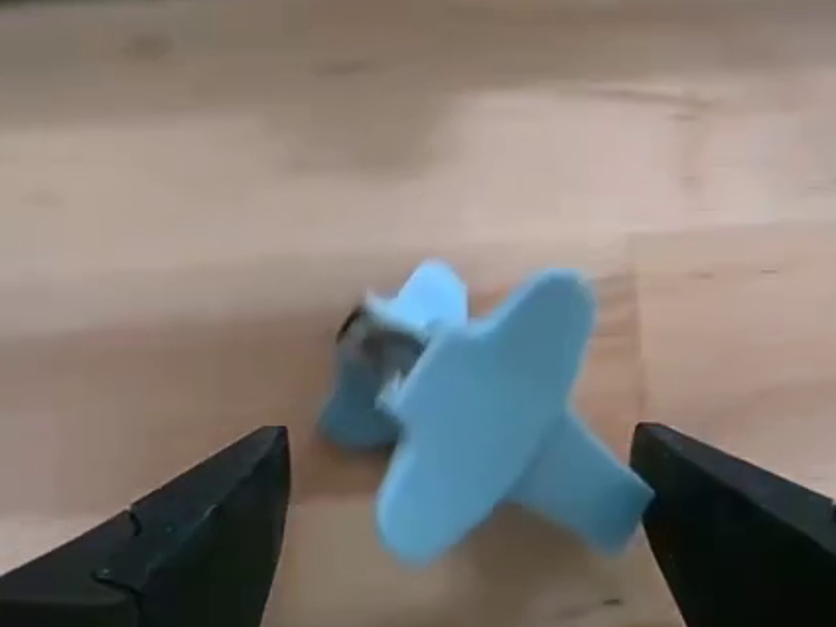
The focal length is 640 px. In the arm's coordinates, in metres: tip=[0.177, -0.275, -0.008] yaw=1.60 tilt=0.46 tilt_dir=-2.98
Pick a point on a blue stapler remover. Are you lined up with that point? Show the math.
Blue stapler remover: at (468, 407)
Going straight down, the gripper lands at: (474, 448)
Error right in the image ≈ -0.001 m
Error up in the image ≈ 0.007 m
Image right, in the arm's axes = (cos(yaw), sin(yaw)) = (cos(1.60), sin(1.60)) = (-0.029, 1.000)
Image up, in the arm's axes = (-sin(yaw), cos(yaw)) = (-1.000, -0.029)
Move = error right × image right + error up × image up = -0.001 × (-0.029, 1.000) + 0.007 × (-1.000, -0.029) = (-0.007, -0.001) m
New position = tip + move = (0.177, -0.275) + (-0.007, -0.001) = (0.170, -0.276) m
Length of the move = √((-0.007)² + (-0.001)²) = 0.007 m
Lined up (within 0.02 m)? 0.007 < 0.02, so yes
